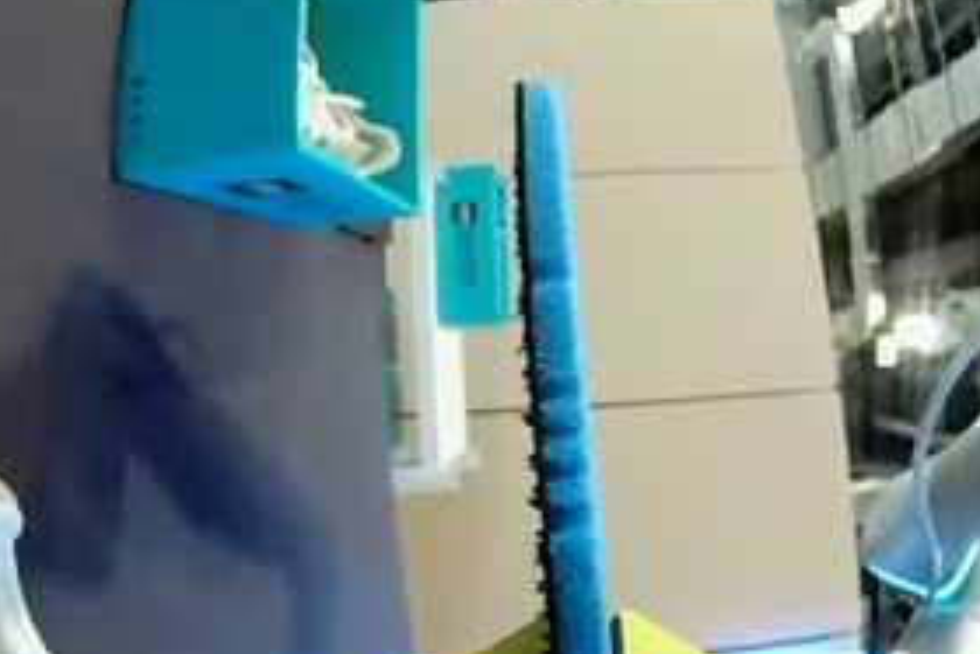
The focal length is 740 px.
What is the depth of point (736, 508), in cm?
228.8
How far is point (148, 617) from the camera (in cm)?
40.4
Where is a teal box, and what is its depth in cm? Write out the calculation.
Location: (470, 194)
Edges: (470, 165), (476, 326)
Size in the image = √((476 − 470)² + (326 − 165)²) = 161 px
Actual size ≈ 40.6 cm
Distance from the camera = focal length × actual size ÷ size in the image = 740 × 40.6 ÷ 161 = 186.6 cm
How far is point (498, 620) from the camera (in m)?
2.172
